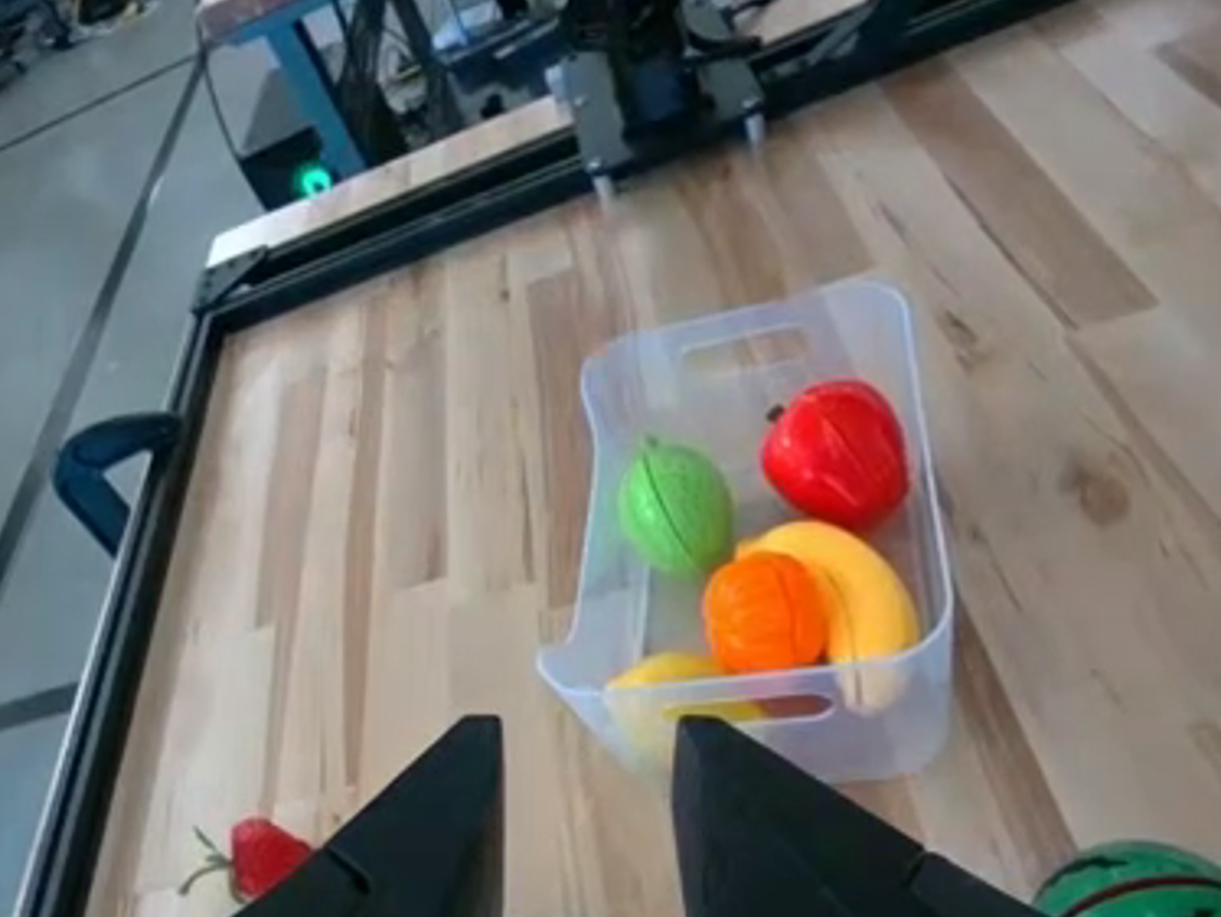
In a left-right flipped copy of this picture, which side would the red toy strawberry near 266,850 be on relative to the red fruit near 834,445, right or left? Right
If the wrist rolled 180 degrees so the camera is upside down, would the red toy strawberry near 266,850 show up to the left or right of the banana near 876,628? Right
To get the banana out of the picture by the longest sideways route, do I slide it right or left? Left
If you rotated this photo by 180 degrees, would the banana be the higher of the two, compared with the red toy strawberry near 266,850? No
